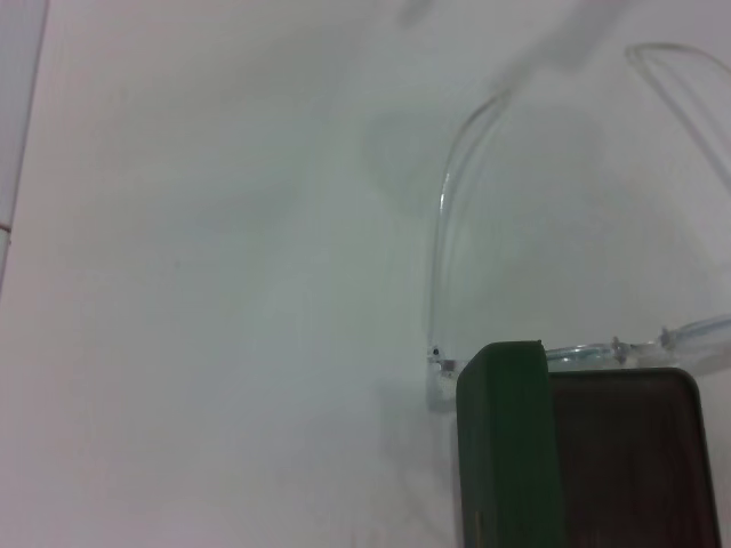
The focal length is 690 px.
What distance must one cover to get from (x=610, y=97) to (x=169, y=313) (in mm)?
248

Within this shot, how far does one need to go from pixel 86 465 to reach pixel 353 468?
0.15 metres

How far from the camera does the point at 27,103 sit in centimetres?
46.3

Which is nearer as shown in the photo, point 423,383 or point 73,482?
point 423,383

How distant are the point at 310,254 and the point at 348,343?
5.4cm

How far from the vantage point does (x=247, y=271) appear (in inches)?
14.53

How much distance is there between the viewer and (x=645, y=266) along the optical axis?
0.947ft

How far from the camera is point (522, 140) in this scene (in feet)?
1.08

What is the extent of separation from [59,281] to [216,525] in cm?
18.5

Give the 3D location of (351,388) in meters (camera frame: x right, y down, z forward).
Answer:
(-0.003, 0.052, 0.324)

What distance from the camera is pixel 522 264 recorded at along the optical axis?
1.017ft

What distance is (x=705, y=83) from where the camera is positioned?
303 mm

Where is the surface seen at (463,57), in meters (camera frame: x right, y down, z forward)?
(0.053, -0.112, 0.356)

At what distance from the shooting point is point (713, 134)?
295mm

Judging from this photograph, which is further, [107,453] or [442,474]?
[107,453]

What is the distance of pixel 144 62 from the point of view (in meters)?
0.45

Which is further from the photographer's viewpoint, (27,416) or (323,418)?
(27,416)

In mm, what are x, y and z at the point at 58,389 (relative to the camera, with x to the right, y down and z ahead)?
(-168, 63, 395)

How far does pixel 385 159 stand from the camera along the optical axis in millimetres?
356

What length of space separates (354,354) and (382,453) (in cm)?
4.8

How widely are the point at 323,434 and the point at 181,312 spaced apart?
11.1 centimetres
